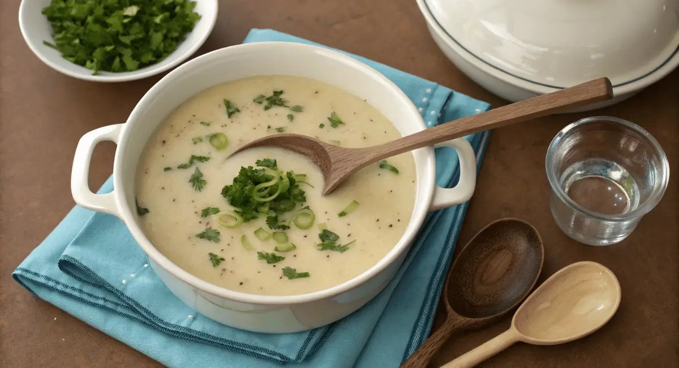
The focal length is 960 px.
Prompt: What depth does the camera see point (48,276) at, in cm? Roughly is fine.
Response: Approximately 68cm.

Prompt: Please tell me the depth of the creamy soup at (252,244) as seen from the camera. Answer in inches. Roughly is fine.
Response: The depth is 26in.

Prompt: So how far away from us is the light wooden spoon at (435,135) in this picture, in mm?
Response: Looks like 636mm.

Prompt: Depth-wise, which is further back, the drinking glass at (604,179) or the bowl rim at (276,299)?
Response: That would be the drinking glass.

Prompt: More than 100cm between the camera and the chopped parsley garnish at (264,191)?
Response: nope

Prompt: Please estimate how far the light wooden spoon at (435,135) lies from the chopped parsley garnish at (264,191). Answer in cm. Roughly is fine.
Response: About 12cm, straight-line.

